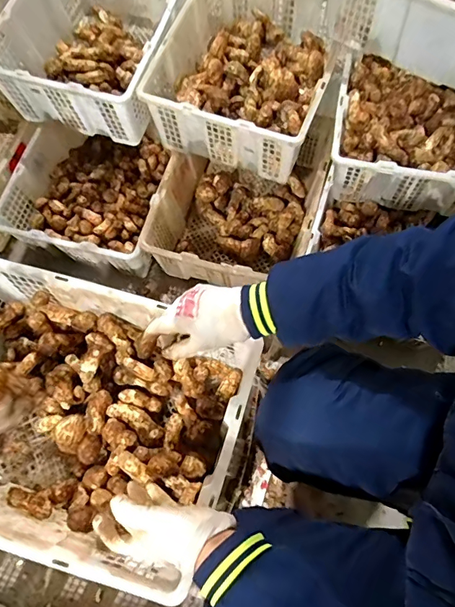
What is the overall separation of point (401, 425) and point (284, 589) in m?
0.21

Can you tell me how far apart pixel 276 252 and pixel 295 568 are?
29.31 inches

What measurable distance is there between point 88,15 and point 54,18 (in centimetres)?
12.1

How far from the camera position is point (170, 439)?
672mm

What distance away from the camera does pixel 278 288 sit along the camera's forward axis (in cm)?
46.4

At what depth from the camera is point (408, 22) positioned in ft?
2.52

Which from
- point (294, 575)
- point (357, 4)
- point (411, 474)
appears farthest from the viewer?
point (357, 4)

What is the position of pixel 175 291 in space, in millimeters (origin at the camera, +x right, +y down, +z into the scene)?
(-129, -27, 1091)

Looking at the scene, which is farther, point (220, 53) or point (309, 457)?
point (220, 53)

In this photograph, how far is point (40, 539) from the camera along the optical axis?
544mm

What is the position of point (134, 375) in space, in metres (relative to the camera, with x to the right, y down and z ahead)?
(-0.151, 0.122, 0.703)

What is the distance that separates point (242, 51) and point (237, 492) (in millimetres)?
1008

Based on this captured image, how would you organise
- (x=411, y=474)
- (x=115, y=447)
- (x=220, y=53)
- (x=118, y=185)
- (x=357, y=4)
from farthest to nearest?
1. (x=118, y=185)
2. (x=220, y=53)
3. (x=357, y=4)
4. (x=115, y=447)
5. (x=411, y=474)

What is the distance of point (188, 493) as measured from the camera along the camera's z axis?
59.5cm

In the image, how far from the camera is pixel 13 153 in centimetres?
108.7

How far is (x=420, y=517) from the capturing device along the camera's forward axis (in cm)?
32.3

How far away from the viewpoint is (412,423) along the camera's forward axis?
1.505 feet

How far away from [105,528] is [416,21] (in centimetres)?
95.4

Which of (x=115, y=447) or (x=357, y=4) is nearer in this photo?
(x=115, y=447)

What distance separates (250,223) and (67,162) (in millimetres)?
498

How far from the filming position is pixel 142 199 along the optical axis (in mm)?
1092

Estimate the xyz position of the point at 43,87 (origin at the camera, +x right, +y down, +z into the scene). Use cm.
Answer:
(-38.7, -45.6, 93.6)

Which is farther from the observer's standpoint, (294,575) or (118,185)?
(118,185)
